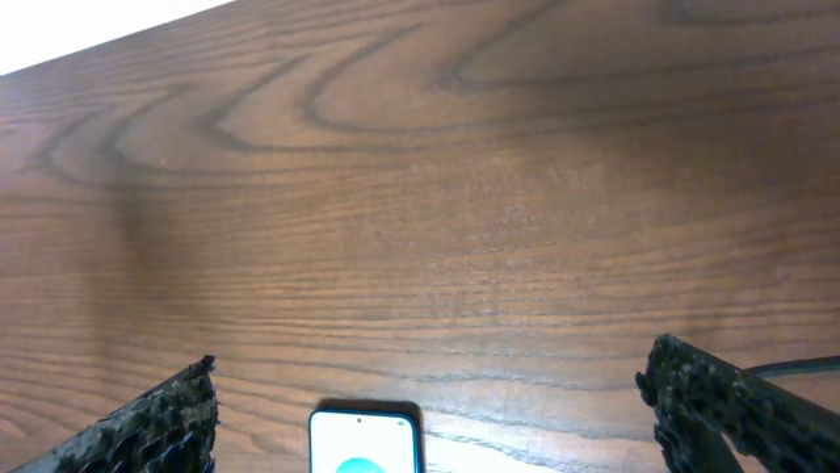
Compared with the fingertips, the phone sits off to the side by 0.034 meters to the left.
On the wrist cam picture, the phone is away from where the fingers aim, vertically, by 0.159 meters down.
